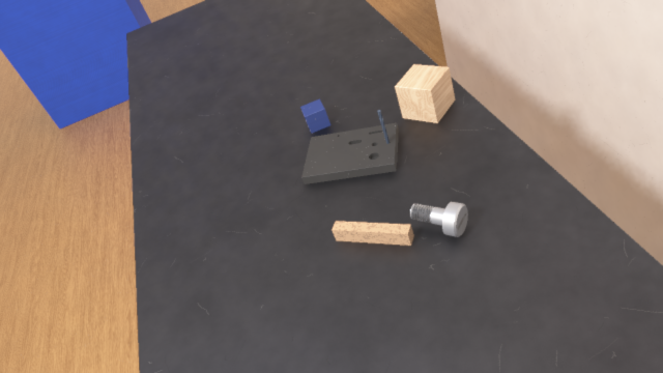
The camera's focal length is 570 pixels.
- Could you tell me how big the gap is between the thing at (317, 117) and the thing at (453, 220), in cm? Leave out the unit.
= 26
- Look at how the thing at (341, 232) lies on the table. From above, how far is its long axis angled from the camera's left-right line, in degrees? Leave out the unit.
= 20
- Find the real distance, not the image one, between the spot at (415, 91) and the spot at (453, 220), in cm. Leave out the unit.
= 24
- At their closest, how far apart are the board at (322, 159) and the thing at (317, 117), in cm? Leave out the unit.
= 3
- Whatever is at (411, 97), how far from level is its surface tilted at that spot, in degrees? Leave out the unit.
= 90
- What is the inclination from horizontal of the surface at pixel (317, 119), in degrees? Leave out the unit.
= 90
